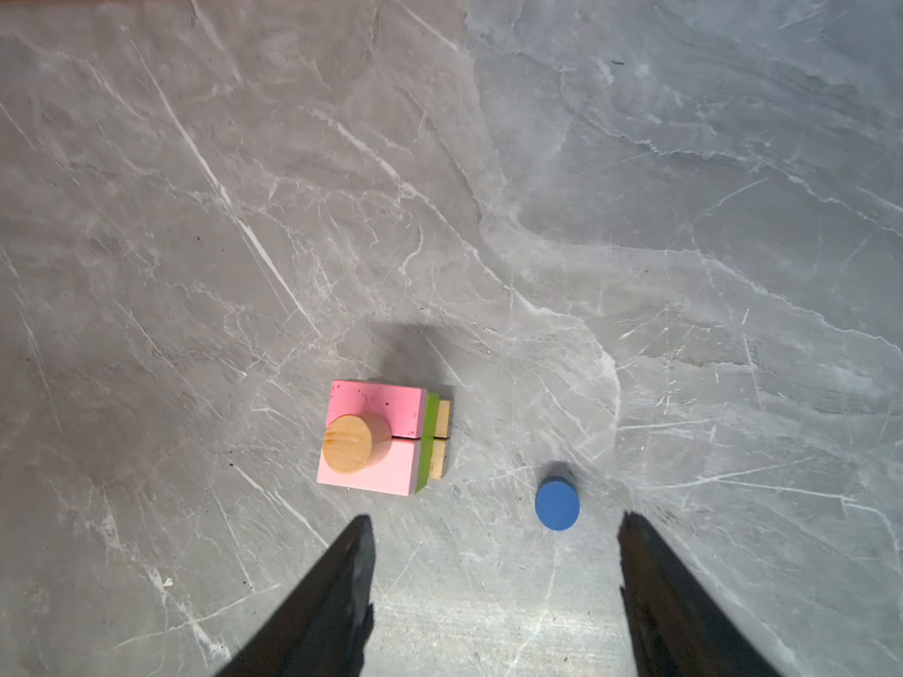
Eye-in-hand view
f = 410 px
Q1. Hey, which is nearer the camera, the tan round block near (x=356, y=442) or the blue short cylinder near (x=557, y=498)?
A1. I'd say the tan round block.

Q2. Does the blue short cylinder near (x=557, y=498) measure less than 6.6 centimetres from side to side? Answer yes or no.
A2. yes

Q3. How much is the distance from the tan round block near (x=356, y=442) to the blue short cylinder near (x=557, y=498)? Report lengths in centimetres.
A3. Roughly 13.9 centimetres in a straight line.

